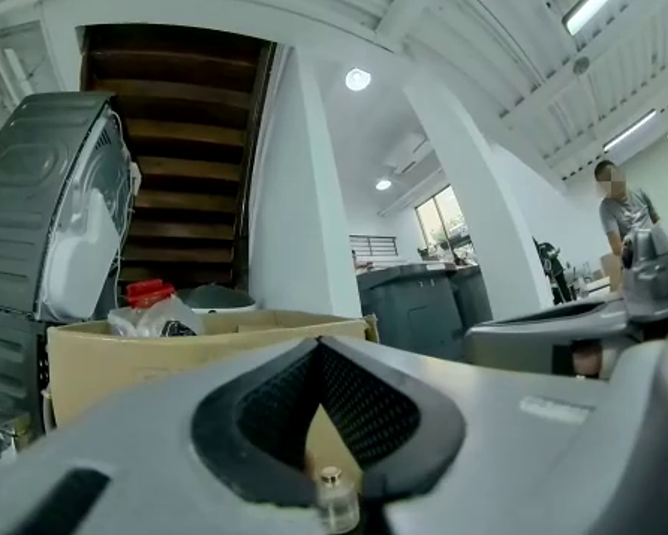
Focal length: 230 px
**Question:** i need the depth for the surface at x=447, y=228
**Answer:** 5.75 meters

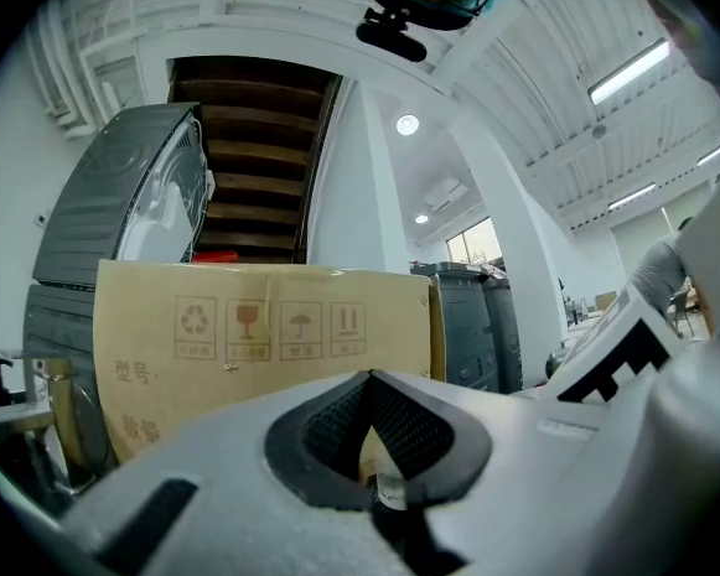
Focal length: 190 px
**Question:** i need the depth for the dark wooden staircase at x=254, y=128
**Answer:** 1.00 meters

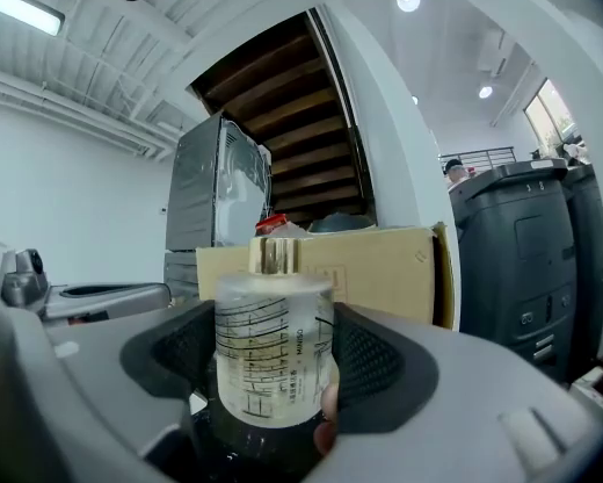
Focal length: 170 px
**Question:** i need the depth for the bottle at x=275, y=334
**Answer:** 0.07 meters

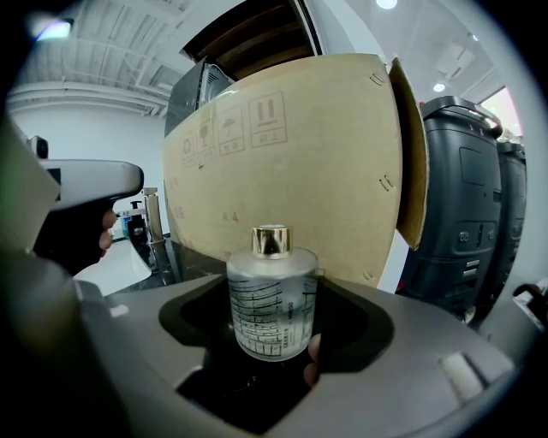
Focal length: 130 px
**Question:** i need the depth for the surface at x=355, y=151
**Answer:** 0.12 meters

